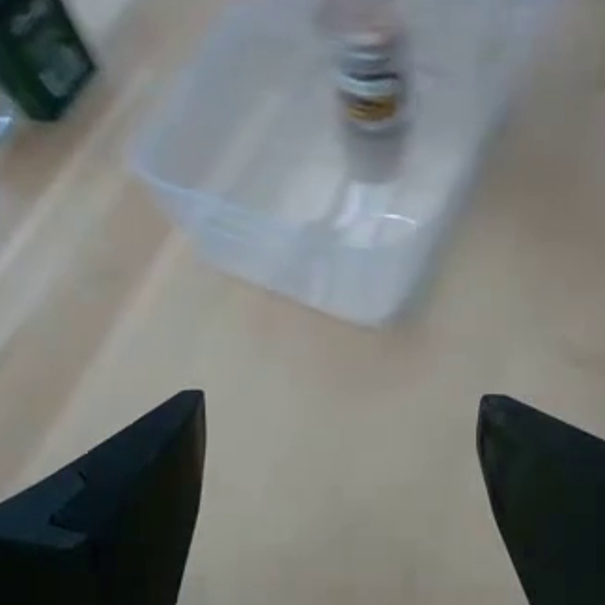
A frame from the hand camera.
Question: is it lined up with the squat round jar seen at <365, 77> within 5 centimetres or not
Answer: Nope

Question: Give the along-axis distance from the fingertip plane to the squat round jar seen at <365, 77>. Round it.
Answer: 24 centimetres

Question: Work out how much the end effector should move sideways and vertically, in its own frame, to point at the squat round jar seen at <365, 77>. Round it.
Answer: 4 centimetres right; 7 centimetres up

